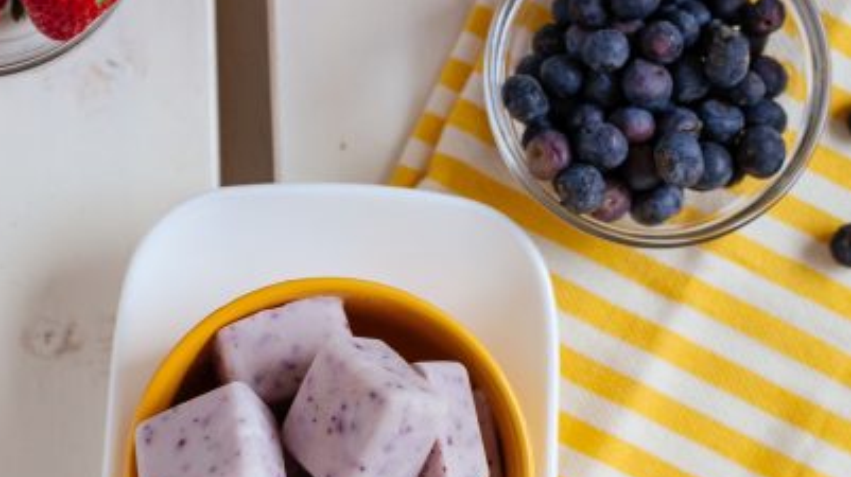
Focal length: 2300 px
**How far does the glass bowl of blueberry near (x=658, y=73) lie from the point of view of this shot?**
Around 59.7 cm

